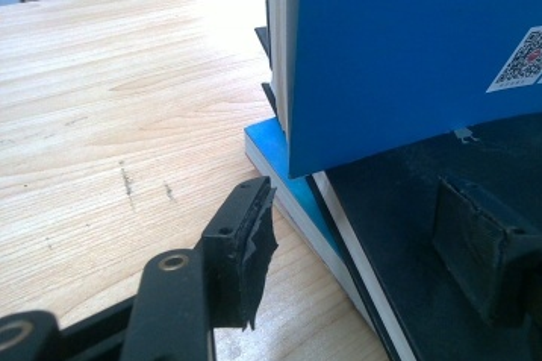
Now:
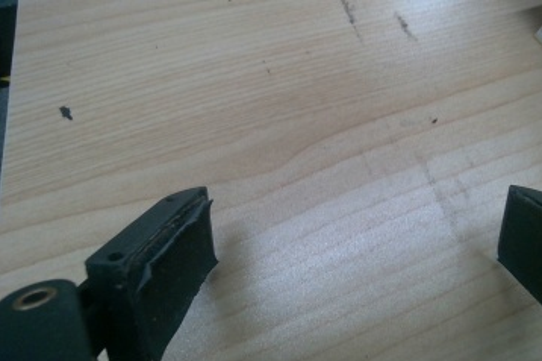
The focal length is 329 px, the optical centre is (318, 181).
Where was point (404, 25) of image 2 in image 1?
[169, 190]
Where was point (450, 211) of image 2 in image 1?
hidden
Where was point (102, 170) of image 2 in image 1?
out of view
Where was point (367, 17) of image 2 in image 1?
[141, 188]
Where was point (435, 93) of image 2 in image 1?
[183, 244]
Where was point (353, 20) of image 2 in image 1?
[130, 192]
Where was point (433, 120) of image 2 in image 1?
hidden
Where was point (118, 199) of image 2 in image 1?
out of view
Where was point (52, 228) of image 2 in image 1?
out of view
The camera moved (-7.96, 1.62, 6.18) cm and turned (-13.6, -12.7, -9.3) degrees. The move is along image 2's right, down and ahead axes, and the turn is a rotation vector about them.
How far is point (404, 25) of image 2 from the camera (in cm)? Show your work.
Match in image 1: (169, 190)
Lens distortion: small
With the camera's turn undone = (169, 190) rotated by (13.6, 12.7, 9.3) degrees = (254, 95)
Disparity in x = 254 − 404 = -150 px
Pixels from centre = 254 − 318 = -64 px
Depth = (focal length × move right − pixels from centre × move ahead) ÷ disparity = (329 × (-7.96) − (-64) × 6.18) ÷ (-150) = (-2618.84 − (-395.52)) ÷ (-150) = -2223.32 ÷ (-150) = 14.8 cm
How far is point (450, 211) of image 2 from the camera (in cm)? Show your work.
Match in image 1: hidden, so can't triangulate
Estimated depth ≈ 10.9 cm
